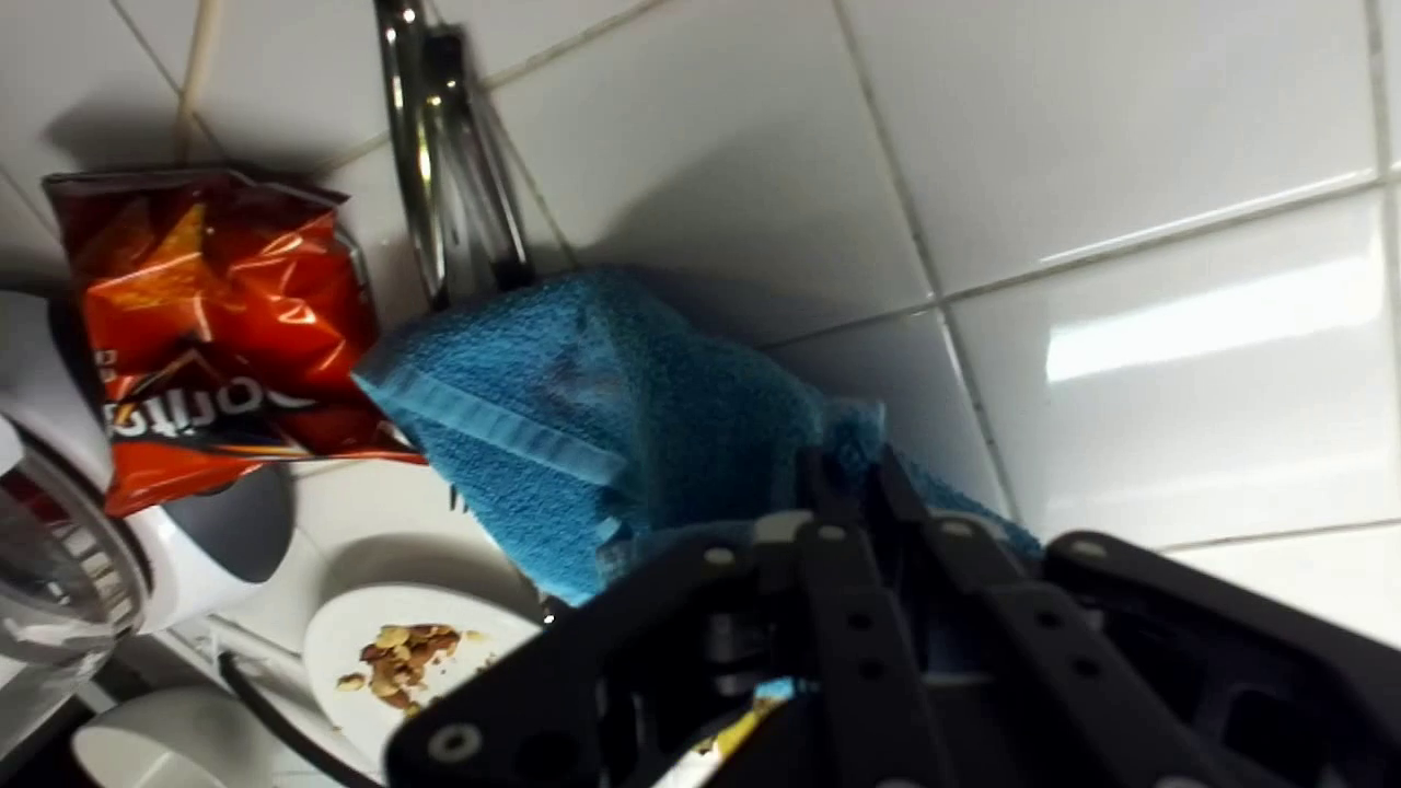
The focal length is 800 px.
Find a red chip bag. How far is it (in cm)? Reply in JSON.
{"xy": [226, 304], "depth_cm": 28.6}
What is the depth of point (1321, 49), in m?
0.189
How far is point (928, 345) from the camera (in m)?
0.258
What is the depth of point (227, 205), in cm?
27.4
